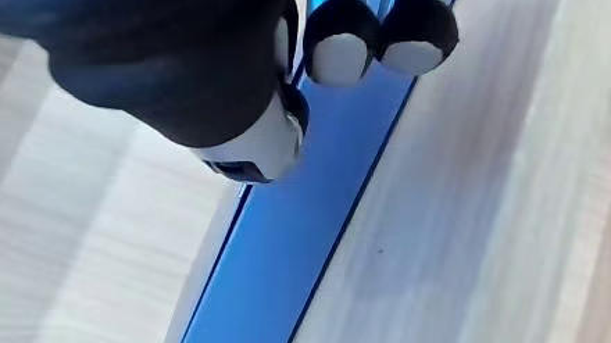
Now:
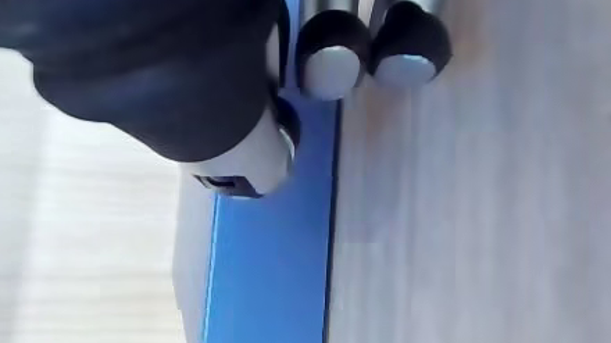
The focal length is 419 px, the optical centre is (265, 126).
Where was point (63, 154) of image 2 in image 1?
[141, 146]
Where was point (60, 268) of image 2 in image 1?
[114, 231]
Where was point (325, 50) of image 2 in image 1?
moved
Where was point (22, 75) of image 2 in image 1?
hidden
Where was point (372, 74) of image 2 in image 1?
on the gripper
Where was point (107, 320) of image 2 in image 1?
[135, 282]
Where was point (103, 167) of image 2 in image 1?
[167, 164]
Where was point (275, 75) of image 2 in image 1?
on the gripper
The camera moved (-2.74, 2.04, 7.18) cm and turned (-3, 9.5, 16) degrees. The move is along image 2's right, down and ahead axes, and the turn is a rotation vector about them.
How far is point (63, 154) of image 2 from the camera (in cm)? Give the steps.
In image 1: (141, 146)
Lens distortion: small
Corrected for the turn = (141, 146) rotated by (3, -9.5, -16) degrees = (70, 170)
Parallax in y = 170 − 154 = 16 px
Pixels from centre = 170 − 126 = 44 px
Depth = (focal length × move down − pixels from centre × move ahead) ÷ parallax = (419 × 2.04 − 44 × 7.18) ÷ 16 = (854.76 − 315.92) ÷ 16 = 538.84 ÷ 16 = 33.7 cm
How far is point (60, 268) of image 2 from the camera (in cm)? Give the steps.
In image 1: (114, 231)
Lens distortion: small
Corrected for the turn = (114, 231) rotated by (3, -9.5, -16) degrees = (69, 264)
Parallax in x = 69 − 60 = 9 px, too small to triangulate
Depth by eye ≈ 31.4 cm
